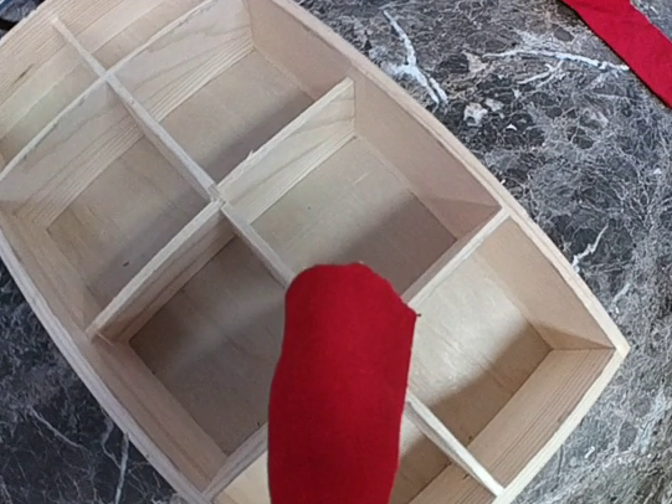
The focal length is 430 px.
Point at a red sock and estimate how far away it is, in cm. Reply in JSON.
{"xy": [338, 391], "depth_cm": 7.7}
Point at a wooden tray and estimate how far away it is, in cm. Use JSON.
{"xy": [126, 130], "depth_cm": 18.1}
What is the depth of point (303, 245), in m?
0.192
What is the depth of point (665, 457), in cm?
19.0
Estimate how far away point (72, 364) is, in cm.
13.0
